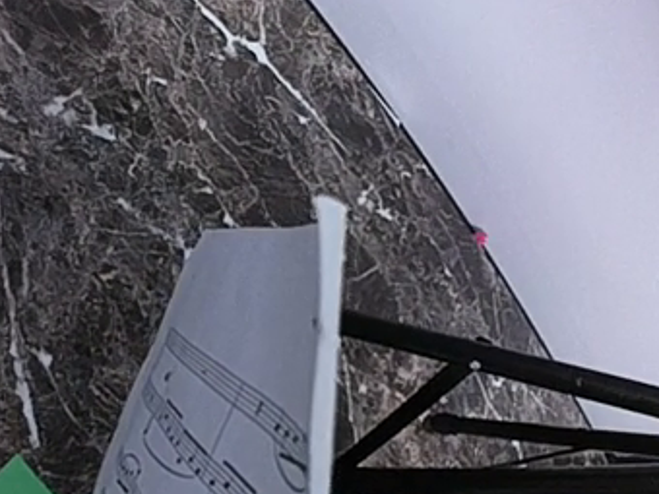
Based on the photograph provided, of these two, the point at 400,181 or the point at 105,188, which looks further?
the point at 400,181

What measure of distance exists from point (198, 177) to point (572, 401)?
23.27 inches

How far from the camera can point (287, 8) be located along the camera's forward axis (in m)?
0.481

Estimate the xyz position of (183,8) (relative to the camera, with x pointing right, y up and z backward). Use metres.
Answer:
(-0.090, 0.152, -0.398)

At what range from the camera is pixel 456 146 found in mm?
600

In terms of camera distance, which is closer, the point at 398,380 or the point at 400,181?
the point at 398,380

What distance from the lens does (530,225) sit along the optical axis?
64.0 cm

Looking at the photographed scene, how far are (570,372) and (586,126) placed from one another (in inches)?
13.02

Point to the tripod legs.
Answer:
(564,483)

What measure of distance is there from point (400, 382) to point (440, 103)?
24.4 cm

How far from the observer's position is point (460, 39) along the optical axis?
0.519m

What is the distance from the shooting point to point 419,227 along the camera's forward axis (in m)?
0.559

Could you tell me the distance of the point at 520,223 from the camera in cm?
64.1

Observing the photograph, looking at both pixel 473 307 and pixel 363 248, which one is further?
pixel 473 307

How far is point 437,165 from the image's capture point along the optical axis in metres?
0.624

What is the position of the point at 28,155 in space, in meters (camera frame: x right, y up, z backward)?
(-0.145, 0.047, -0.299)

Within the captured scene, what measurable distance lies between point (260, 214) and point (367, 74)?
0.216 metres

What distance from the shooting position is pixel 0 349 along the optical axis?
0.881 feet
